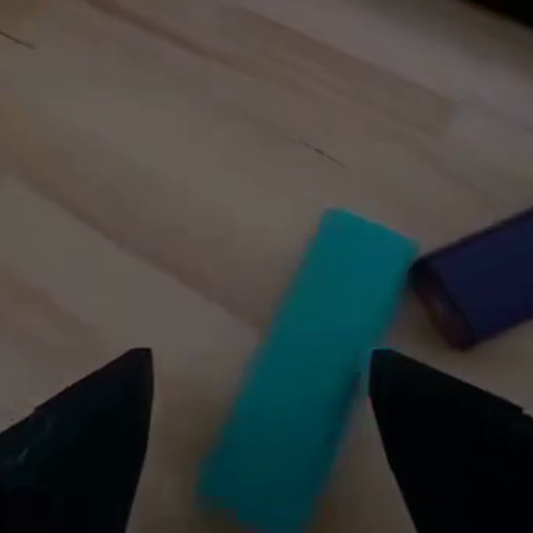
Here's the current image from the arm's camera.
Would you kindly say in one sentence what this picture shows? It shows a robot's or hand-held gripper's black fingers on either side of a teal block on a wooden surface, with a dark blue or purple object nearby.
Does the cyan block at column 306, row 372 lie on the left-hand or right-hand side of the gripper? right
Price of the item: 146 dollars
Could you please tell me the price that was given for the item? 146 dollars
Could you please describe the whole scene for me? A teal rectangular block lies on a light wooden surface, with a dark blue or purple object beside it at the right edge. Two black gripper fingers reach in from the lower corners, on either side of the block. The picture is dim and slightly blurry.
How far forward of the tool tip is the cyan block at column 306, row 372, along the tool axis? 0.7 cm
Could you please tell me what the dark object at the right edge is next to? It is next to the teal block.
